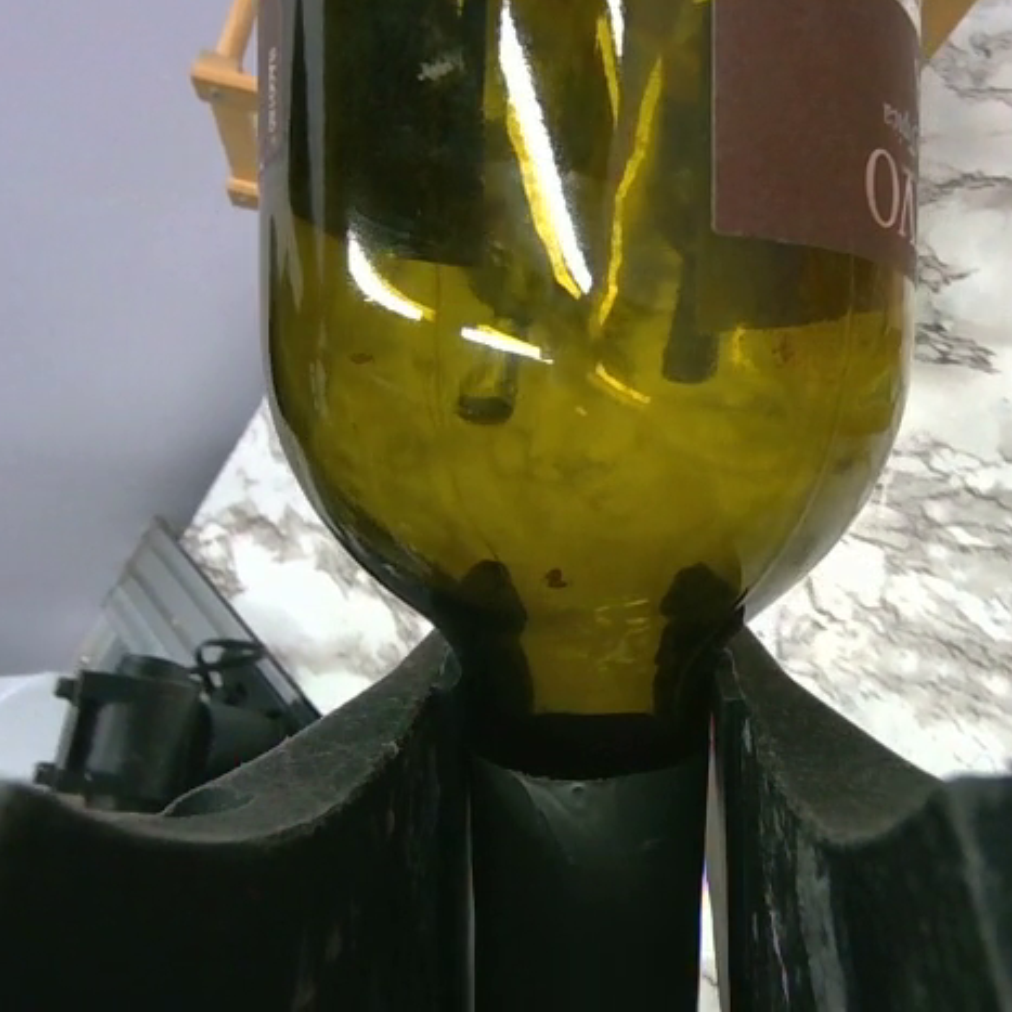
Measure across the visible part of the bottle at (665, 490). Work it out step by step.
True size: about 5.8 cm
Endpoints: (308, 490), (870, 490)
Size in the image = 870 - 308 = 562 px
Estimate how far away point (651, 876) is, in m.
0.106
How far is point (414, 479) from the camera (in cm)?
8.7
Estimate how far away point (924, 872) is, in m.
0.044
